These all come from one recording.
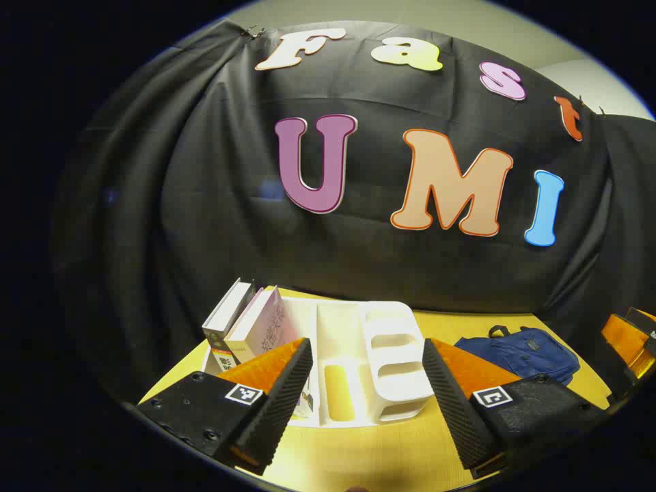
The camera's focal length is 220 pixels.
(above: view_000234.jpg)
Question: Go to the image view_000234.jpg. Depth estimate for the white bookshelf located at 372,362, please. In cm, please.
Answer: 26.1

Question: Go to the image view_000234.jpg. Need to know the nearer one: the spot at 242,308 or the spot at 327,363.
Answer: spot at 242,308

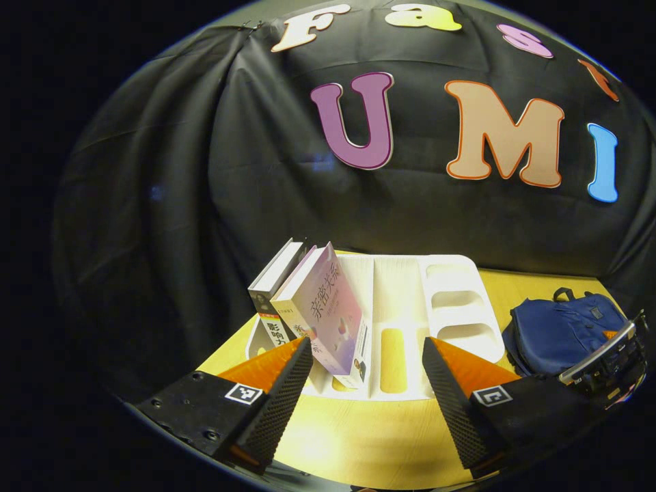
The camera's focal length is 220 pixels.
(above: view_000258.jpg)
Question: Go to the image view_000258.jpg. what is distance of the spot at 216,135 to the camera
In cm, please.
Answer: 57.2

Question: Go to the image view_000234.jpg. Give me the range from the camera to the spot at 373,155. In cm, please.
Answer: 49.0

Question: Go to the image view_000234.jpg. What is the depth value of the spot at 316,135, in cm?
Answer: 51.5

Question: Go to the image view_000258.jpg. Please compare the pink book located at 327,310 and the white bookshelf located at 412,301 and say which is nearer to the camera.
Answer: pink book

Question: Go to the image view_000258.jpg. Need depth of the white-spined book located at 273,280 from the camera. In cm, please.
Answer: 24.4

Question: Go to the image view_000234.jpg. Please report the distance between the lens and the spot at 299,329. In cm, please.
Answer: 41.0

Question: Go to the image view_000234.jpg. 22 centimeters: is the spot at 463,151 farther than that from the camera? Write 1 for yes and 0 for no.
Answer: 1

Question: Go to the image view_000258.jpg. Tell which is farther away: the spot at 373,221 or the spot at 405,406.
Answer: spot at 373,221

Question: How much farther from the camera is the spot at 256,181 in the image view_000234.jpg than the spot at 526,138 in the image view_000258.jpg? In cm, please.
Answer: 34.5

